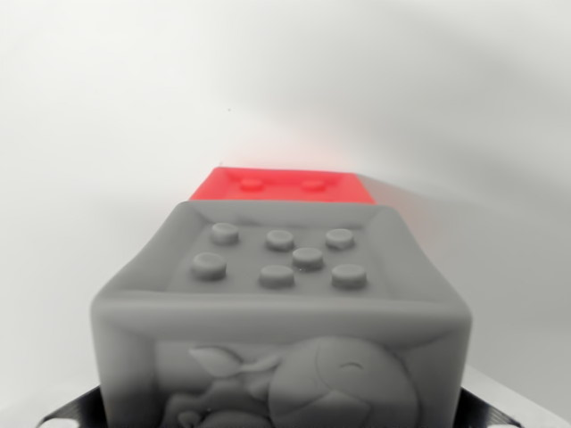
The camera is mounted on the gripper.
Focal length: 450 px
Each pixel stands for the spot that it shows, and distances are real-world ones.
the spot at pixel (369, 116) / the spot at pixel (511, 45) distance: 5 centimetres.
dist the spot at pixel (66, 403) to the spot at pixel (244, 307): 4 centimetres.
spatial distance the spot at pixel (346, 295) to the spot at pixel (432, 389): 2 centimetres.
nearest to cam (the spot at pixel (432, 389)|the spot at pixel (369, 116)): The spot at pixel (432, 389).
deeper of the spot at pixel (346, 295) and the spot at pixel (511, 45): The spot at pixel (511, 45).
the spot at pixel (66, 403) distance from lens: 8 centimetres.
